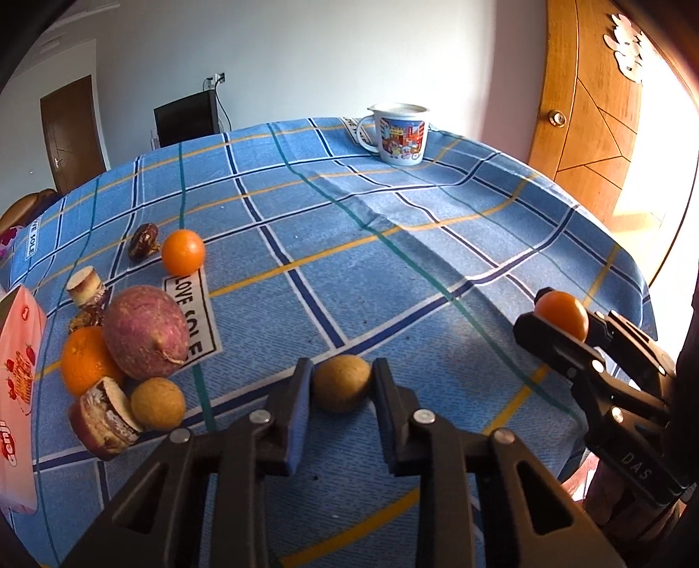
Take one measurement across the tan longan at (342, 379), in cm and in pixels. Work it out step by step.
Physical size ~ 2.6 cm
Endpoints: (342, 354), (342, 413)
Size in the image = 413 - 354 = 59 px
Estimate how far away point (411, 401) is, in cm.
8.8
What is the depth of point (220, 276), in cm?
18.0
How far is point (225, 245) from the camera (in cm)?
20.8
